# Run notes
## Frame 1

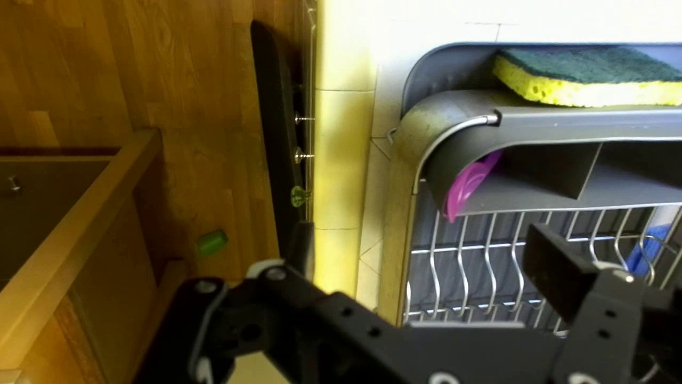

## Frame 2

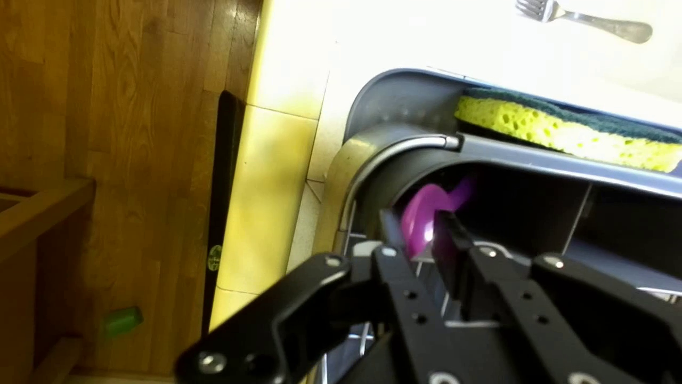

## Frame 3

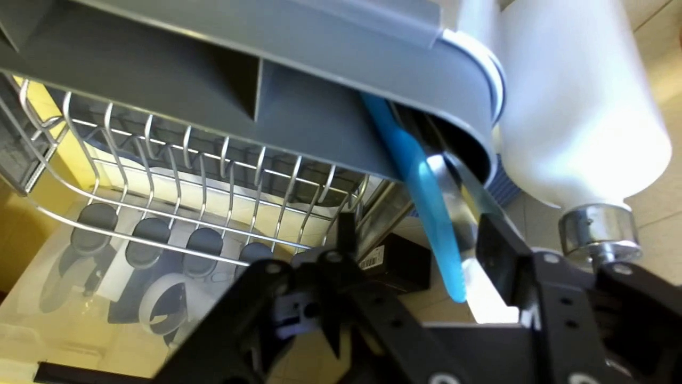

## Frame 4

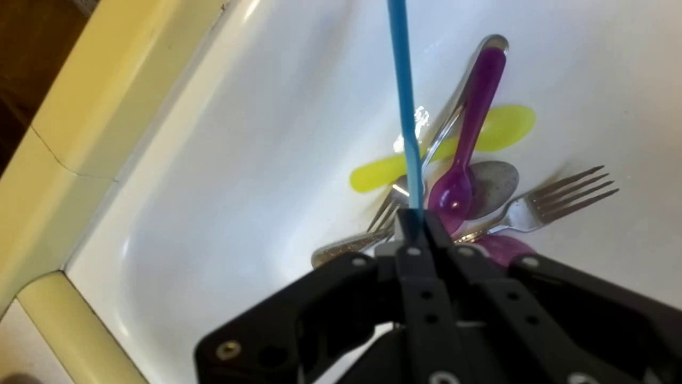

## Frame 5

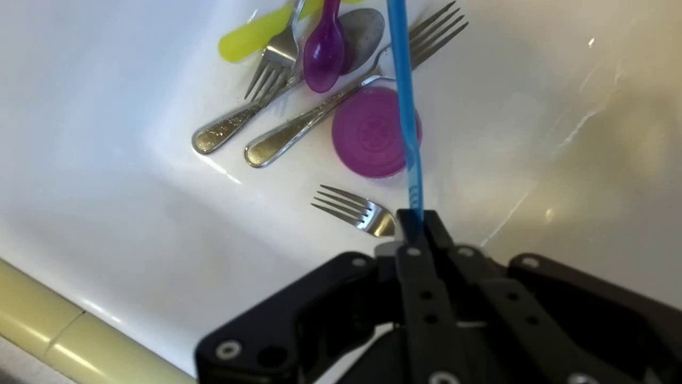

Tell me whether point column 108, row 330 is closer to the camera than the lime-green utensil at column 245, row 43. yes
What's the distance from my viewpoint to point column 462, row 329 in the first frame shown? I'd estimate 3.7 inches.
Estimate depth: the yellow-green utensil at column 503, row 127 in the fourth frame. I'd estimate 12.5 inches.
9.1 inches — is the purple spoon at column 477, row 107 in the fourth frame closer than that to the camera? no
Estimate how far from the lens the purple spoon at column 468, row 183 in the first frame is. Estimated at 10.2 inches.
